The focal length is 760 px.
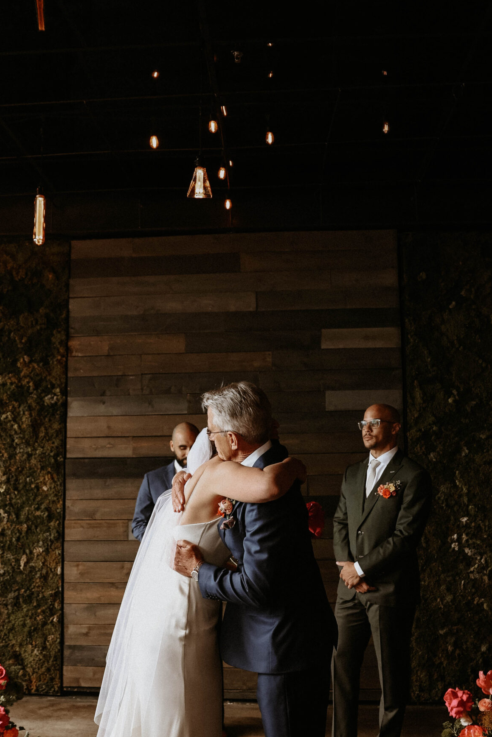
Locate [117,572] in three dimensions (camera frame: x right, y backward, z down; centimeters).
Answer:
(-94, -548, 150)

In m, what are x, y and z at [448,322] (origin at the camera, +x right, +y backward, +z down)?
(1.48, -5.70, -0.33)

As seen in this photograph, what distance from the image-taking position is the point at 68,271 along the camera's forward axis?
5.93m

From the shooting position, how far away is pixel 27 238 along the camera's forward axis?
5974 mm

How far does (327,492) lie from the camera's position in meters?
5.48

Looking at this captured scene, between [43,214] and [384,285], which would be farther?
[384,285]

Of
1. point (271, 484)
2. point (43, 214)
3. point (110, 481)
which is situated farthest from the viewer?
point (110, 481)

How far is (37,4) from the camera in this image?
366cm

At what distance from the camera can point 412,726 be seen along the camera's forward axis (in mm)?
4769

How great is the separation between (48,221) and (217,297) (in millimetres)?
1481

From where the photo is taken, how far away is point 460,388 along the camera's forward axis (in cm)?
559

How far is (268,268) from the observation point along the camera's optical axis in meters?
5.85

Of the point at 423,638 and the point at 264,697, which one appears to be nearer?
the point at 264,697

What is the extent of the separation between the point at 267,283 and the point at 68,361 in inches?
63.9

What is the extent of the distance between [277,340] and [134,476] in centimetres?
147

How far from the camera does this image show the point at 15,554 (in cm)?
554

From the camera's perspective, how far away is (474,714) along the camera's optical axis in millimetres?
3764

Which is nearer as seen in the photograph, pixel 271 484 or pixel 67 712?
pixel 271 484

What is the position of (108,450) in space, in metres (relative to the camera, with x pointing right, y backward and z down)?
(-1.03, -5.64, 0.61)

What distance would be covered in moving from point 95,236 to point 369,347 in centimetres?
227

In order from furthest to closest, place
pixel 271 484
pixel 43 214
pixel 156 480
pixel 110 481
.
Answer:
pixel 110 481 → pixel 156 480 → pixel 43 214 → pixel 271 484

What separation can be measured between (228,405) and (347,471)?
2215 mm

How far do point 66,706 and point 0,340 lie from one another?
2726 mm
